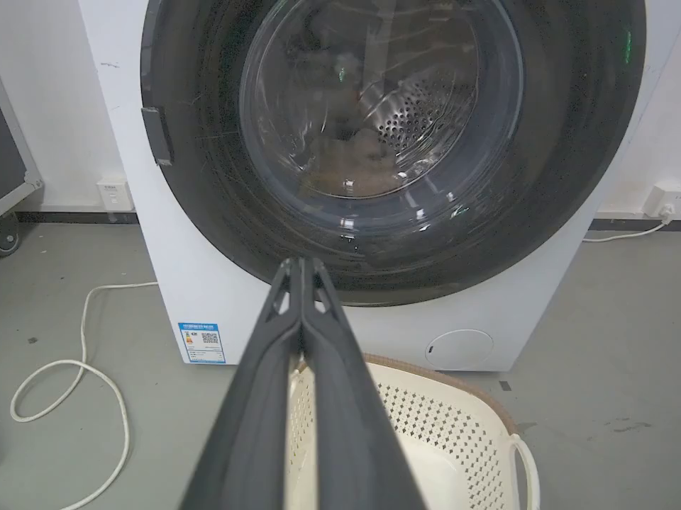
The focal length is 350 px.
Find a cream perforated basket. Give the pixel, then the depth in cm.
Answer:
[492, 418], 47.7 cm

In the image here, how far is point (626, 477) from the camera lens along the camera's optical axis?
0.561 meters

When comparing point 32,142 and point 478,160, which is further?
point 32,142

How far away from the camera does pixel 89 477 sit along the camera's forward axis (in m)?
0.491

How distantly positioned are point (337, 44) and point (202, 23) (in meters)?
0.143

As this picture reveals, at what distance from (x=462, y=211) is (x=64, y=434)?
72.7 cm

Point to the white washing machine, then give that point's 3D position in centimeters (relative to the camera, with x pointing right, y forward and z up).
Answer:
(189, 283), at (-23.5, 51.6, -4.6)

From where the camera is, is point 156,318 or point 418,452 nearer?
point 418,452

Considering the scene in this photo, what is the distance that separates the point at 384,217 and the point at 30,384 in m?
0.743

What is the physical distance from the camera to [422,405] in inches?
21.50

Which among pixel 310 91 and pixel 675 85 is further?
pixel 675 85

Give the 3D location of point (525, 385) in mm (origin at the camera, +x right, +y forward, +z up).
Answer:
(348, 688, -249)

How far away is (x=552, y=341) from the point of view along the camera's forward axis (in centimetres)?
77.8

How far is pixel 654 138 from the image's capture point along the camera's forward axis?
995 mm

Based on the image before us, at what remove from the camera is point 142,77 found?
32.3cm

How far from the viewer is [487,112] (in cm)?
41.4

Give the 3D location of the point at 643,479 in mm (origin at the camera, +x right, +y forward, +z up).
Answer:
(473, 559, -351)

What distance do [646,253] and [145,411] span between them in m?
1.362

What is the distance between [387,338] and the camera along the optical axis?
1.983ft
